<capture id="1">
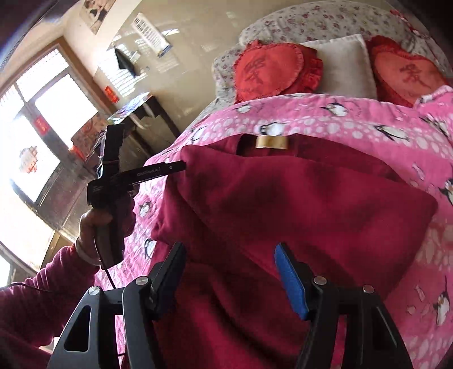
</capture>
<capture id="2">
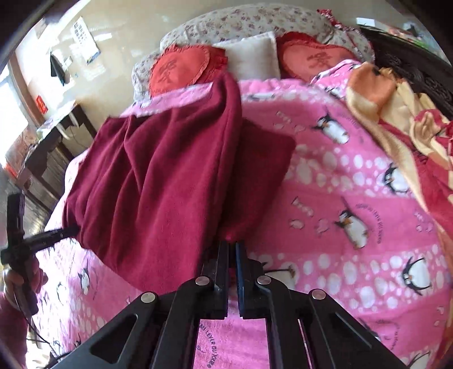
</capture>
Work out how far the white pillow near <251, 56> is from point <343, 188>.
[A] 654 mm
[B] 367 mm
A
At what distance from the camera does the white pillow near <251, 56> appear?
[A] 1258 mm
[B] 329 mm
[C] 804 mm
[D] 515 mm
D
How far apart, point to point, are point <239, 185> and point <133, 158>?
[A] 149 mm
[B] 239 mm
A
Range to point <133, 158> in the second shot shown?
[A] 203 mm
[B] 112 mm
A
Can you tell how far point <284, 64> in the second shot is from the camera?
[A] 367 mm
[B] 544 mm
B
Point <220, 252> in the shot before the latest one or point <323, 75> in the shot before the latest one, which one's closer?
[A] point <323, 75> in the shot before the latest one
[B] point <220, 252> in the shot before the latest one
B
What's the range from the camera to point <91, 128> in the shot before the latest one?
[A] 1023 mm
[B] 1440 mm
B
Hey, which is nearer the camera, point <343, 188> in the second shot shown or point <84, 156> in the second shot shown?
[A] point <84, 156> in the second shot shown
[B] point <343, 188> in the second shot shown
B
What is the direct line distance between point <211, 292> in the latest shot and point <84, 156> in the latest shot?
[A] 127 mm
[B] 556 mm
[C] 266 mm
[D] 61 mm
B
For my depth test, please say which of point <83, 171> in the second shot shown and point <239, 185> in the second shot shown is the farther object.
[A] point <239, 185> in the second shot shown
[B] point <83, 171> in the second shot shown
B
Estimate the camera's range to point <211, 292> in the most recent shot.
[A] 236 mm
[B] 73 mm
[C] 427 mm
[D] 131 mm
B
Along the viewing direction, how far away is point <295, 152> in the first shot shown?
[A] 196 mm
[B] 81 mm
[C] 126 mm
A
